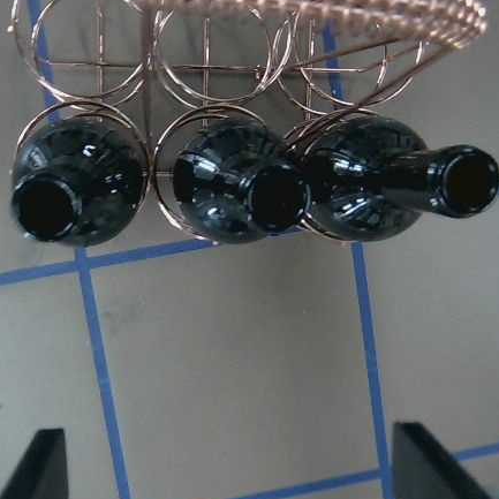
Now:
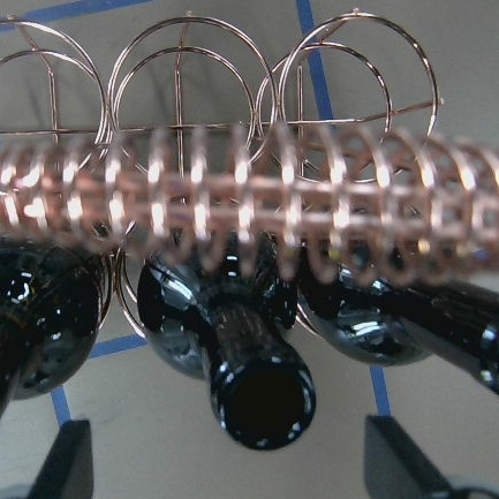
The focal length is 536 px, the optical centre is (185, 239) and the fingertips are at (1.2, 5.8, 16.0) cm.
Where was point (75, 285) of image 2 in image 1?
[127, 163]
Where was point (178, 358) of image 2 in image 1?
[206, 223]
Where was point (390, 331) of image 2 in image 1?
[372, 203]
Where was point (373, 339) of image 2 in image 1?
[359, 214]
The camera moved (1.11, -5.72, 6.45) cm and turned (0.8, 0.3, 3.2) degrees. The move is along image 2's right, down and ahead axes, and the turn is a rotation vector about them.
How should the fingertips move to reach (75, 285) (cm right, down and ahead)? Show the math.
In image 1: (127, 163)
Lens distortion: small
Without the rotation = (127, 163) rotated by (-0.8, -0.3, -3.2) degrees = (120, 174)
Disparity in y = 174 − 285 = -111 px
Pixels from centre = 174 − 239 = -65 px
Depth = (focal length × move down − pixels from centre × move ahead) ÷ disparity = (536 × (-5.72) − (-65) × 6.45) ÷ (-111) = (-3065.92 − (-419.25)) ÷ (-111) = -2646.67 ÷ (-111) = 23.8 cm
Right of the camera = (x − centre x) × depth ÷ focal length = (75 − 185) × 23.8 ÷ 536 = -4.9 cm
Down from the camera = (y − centre y) × depth ÷ focal length = (285 − 239) × 23.8 ÷ 536 = 2.0 cm
Offset = (right, down, depth) − fingertips = (-4.9, 2.0, 23.8) − (1.2, 5.8, 16.0) = (-6.1, -3.8, 7.8) cm
Between the fingers? no
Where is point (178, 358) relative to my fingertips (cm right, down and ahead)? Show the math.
In image 1: (206, 223)
Lens distortion: small
Without the rotation = (206, 223) rotated by (-0.8, -0.3, -3.2) degrees = (202, 229)
Disparity in y = 229 − 358 = -129 px
Pixels from centre = 229 − 239 = -10 px
Depth = (focal length × move down − pixels from centre × move ahead) ÷ disparity = (536 × (-5.72) − (-10) × 6.45) ÷ (-129) = (-3065.92 − (-64.5)) ÷ (-129) = -3001.42 ÷ (-129) = 23.3 cm
Right of the camera = (x − centre x) × depth ÷ focal length = (178 − 185) × 23.3 ÷ 536 = -0.3 cm
Down from the camera = (y − centre y) × depth ÷ focal length = (358 − 239) × 23.3 ÷ 536 = 5.2 cm
Offset = (right, down, depth) − fingertips = (-0.3, 5.2, 23.3) − (1.2, 5.8, 16.0) = (-1.5, -0.6, 7.3) cm
Between the fingers? no
